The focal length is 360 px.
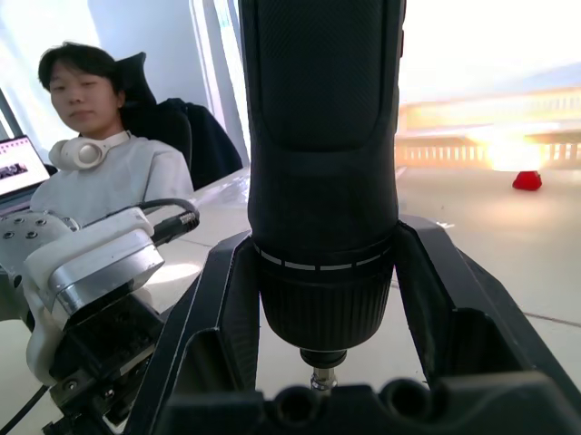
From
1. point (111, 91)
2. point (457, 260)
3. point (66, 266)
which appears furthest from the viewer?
point (111, 91)

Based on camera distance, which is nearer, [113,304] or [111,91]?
[113,304]

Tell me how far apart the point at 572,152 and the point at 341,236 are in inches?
17.58

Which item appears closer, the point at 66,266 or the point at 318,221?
the point at 318,221

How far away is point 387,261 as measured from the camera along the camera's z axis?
0.085 m

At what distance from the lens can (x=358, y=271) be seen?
80 millimetres

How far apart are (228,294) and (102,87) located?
36.91 inches

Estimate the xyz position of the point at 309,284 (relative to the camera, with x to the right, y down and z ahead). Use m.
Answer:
(0.004, 0.016, 0.082)

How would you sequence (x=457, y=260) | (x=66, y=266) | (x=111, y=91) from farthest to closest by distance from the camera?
(x=111, y=91) > (x=66, y=266) > (x=457, y=260)

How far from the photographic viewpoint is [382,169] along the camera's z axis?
0.245 feet

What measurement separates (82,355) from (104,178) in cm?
76.8

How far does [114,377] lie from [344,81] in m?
0.167

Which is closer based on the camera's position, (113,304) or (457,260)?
(457,260)

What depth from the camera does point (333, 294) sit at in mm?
83

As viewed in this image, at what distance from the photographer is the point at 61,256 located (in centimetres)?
12.7

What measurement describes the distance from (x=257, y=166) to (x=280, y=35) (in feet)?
0.086

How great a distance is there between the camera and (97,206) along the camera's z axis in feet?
2.667

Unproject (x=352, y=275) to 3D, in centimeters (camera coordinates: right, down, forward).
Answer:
(1.4, 1.3, 8.1)

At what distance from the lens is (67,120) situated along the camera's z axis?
836 mm

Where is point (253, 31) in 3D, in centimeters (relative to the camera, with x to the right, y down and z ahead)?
(-0.7, -3.5, 6.6)

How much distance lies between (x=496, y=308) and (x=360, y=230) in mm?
29

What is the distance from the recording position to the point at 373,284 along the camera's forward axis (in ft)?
0.276

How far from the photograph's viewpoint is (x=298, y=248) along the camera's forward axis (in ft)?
0.260
